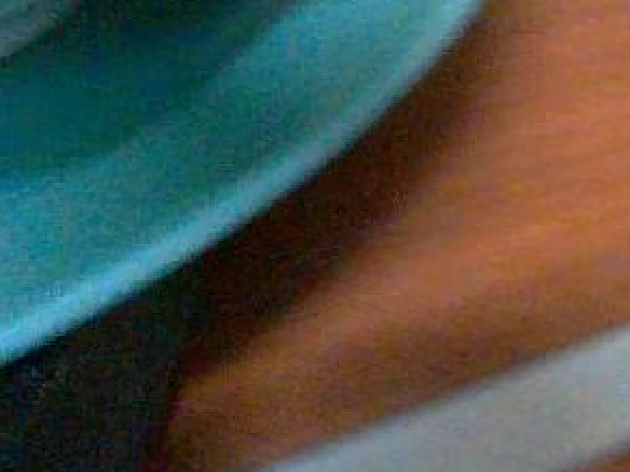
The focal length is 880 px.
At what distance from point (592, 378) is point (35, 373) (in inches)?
2.69

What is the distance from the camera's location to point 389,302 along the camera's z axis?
0.114 meters

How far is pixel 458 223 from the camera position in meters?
0.120

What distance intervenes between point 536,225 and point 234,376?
47 mm

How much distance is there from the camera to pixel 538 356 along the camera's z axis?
0.357 ft

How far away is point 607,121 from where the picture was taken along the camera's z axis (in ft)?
0.428

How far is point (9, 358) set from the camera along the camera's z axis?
0.067m

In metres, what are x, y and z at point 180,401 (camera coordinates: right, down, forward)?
(-0.016, 0.020, 0.106)

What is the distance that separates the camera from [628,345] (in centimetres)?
10.9

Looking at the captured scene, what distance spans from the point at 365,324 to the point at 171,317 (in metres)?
0.030

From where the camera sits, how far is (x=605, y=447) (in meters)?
0.102

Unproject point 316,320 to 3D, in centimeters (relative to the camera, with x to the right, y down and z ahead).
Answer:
(0.0, 1.1, 11.3)

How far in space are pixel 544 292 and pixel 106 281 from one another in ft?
0.216

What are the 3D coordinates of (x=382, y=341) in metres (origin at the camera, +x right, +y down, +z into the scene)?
(0.009, 0.013, 0.110)

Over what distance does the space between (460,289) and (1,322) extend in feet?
0.209

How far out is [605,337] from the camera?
110 mm

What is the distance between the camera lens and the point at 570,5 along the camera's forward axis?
0.479 ft
